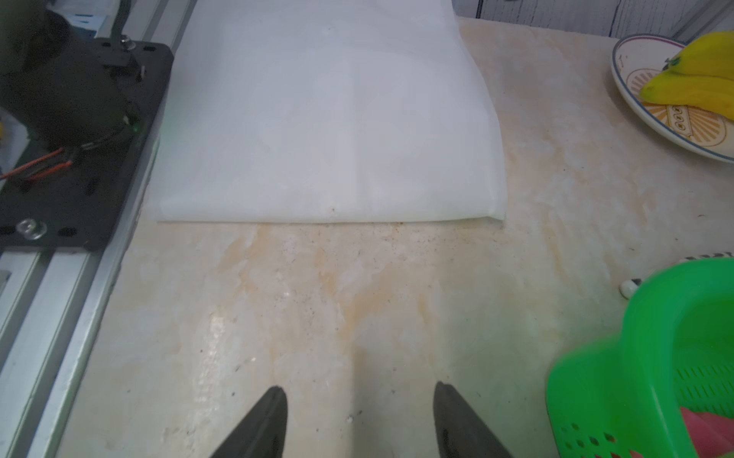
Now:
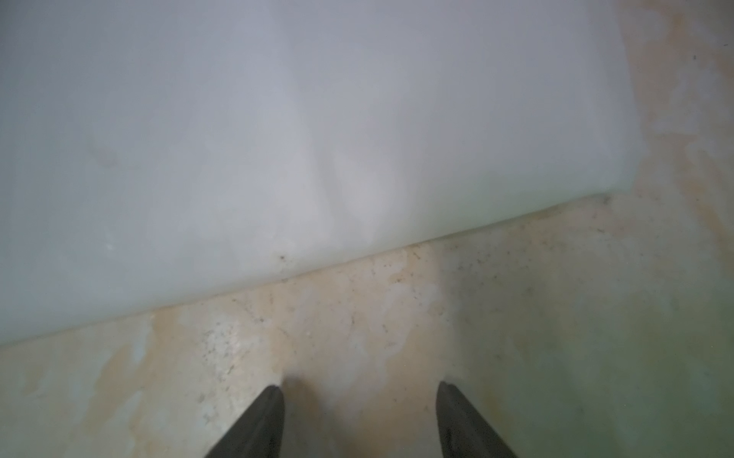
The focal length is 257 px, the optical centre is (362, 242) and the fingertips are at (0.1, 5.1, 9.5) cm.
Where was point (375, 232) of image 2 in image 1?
[379, 208]
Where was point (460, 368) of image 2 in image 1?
[409, 286]
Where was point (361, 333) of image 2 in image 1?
[362, 259]
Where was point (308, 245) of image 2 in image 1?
[346, 206]
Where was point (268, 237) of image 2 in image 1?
[328, 198]
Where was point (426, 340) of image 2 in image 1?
[394, 270]
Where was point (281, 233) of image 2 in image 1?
[335, 197]
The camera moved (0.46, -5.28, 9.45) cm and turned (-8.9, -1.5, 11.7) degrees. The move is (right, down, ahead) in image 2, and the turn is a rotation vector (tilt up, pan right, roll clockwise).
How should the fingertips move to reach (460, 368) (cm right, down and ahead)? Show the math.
Match in image 1: (409, 286)
Lens distortion: small
With the camera's turn undone = (409, 286) rotated by (8.9, 1.5, -11.7) degrees = (419, 235)
Parallax in y = 235 - 368 = -133 px
Pixels from centre = 235 - 242 = -7 px
Depth = (focal length * move down - pixels from centre * move ahead) / parallax = (257 * (-5.28) - (-7) * 9.45) / (-133) = (-1356.96 - (-66.15)) / (-133) = -1290.81 / (-133) = 9.7 cm
Right of the camera ~ 3.7 cm
Down from the camera ~ 4.4 cm
Offset = (right, down, depth) - fingertips = (3.7, 4.4, 9.7) - (0.1, 5.1, 9.5) = (3.6, -0.7, 0.2) cm
If I closed now, would that point be between the fingertips? maybe
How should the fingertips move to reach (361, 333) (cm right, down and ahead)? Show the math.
Match in image 1: (362, 259)
Lens distortion: small
With the camera's turn undone = (362, 259) rotated by (8.9, 1.5, -11.7) degrees = (368, 218)
Parallax in y = 218 - 333 = -115 px
Pixels from centre = 218 - 242 = -24 px
Depth = (focal length * move down - pixels from centre * move ahead) / parallax = (257 * (-5.28) - (-24) * 9.45) / (-115) = (-1356.96 - (-226.8)) / (-115) = -1130.16 / (-115) = 9.8 cm
Right of the camera ~ 0.0 cm
Down from the camera ~ 3.2 cm
Offset = (right, down, depth) - fingertips = (0.0, 3.2, 9.8) - (0.1, 5.1, 9.5) = (-0.1, -1.9, 0.3) cm
If I closed now, would that point be between the fingertips? maybe
